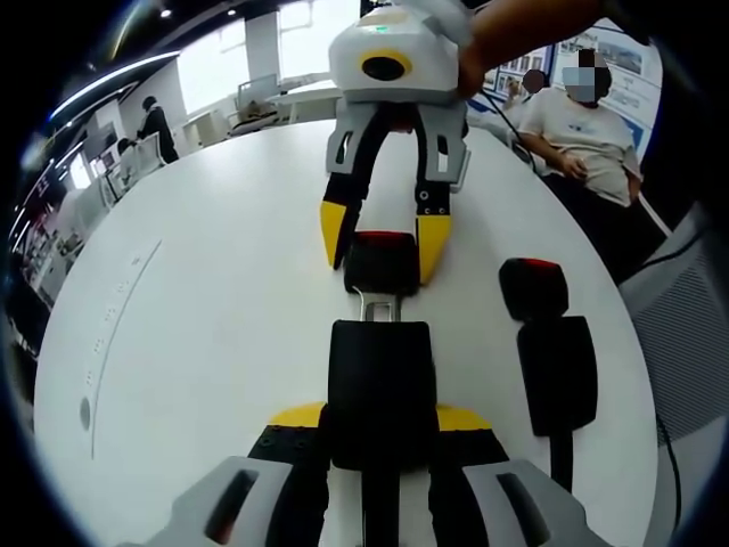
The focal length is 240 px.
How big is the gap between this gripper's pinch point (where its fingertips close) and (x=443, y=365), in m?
0.047

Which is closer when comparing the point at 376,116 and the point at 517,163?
the point at 376,116

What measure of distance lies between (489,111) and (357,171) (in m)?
2.027

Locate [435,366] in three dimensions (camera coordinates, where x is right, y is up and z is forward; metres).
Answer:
(0.037, -0.045, 0.138)

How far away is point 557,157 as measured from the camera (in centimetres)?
59.6

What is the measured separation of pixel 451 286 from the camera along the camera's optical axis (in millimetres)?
174

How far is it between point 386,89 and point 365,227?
123 millimetres

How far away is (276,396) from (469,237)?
203 mm

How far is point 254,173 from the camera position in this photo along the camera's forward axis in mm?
302

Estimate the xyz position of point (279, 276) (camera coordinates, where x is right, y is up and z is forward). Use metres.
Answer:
(-0.076, 0.013, 0.180)

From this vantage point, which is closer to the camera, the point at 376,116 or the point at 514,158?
the point at 376,116

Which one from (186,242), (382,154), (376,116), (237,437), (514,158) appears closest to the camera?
(237,437)

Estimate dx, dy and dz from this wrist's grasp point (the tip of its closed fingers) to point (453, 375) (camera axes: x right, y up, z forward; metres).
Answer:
(0.044, 0.008, 0.019)

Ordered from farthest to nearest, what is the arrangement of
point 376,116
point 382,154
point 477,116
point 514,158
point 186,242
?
point 477,116
point 514,158
point 382,154
point 186,242
point 376,116

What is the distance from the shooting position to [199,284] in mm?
176

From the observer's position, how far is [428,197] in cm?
14.6

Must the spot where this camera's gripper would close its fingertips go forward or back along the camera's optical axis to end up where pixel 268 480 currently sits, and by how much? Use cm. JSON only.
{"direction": "back", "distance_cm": 6.7}

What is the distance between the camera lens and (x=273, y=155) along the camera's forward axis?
1.123 ft

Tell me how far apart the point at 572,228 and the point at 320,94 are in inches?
71.26

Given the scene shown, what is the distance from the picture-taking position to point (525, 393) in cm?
12.4

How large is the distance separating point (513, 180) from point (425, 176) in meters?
0.248

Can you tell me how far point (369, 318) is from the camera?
156 millimetres

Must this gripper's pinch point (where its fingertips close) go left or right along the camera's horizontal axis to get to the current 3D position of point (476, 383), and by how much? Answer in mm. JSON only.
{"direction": "right", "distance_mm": 58}

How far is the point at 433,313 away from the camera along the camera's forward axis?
0.160 m

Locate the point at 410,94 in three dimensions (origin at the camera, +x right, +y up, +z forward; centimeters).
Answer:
(2.4, 13.3, 11.9)

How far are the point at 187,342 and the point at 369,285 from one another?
15.1 cm

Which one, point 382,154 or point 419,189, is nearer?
point 419,189
